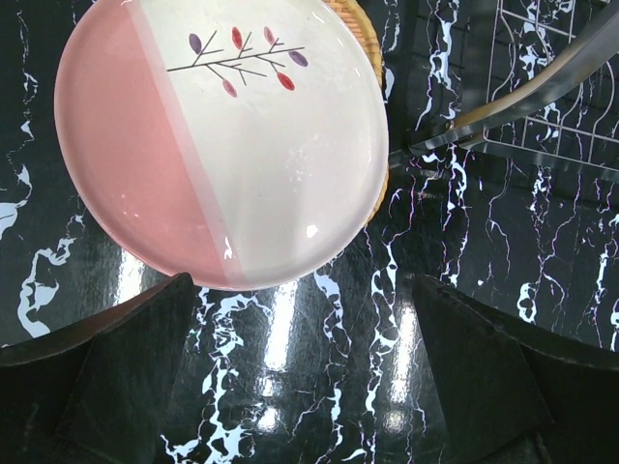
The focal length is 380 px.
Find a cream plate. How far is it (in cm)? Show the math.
Pixel: (222, 123)
Opposite edges: (61, 145), (387, 145)
Apparent span = 387 − 61 = 326 px
Physical span ≈ 20.3 cm
Distance = focal length × physical span ÷ apparent span = 380 × 20.3 ÷ 326 = 23.7 cm
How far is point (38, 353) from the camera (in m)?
0.07
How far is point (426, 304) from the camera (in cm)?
13.8
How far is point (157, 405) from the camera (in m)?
0.11
